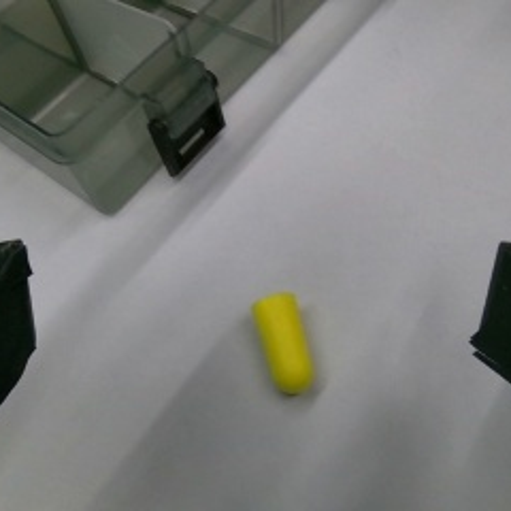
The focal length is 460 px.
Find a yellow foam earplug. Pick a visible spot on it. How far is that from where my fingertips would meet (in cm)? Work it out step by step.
Where the fingertips would meet: pixel (264, 263), depth: about 11.2 cm
Yellow foam earplug: pixel (275, 309), depth: about 12.1 cm
Forward = object depth - fingertip depth = 12.1 - 11.2 = 0.9 cm
Right of the fingertips: about 0.4 cm
Down from the fingertips: about 1.2 cm
Distance = sqrt(forward^2 + right^2 + down^2) = sqrt(0.9^2 + 0.4^2 + 1.2^2) = 1.6 cm
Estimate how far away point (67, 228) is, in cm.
15.8
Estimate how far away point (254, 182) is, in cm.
15.5
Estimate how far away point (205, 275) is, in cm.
14.1
